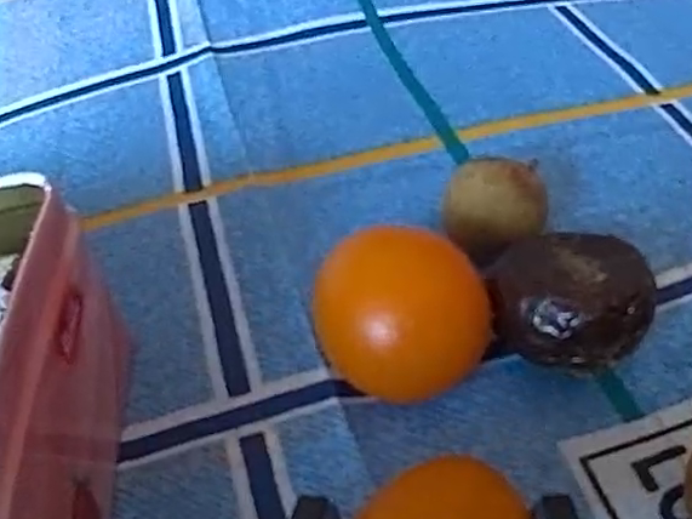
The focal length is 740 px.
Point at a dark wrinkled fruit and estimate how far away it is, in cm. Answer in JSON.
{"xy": [575, 298], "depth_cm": 14.7}
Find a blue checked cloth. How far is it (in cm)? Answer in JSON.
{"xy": [252, 52], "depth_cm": 24.8}
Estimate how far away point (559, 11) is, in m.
0.274
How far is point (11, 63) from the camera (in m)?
0.245
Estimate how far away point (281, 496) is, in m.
0.140
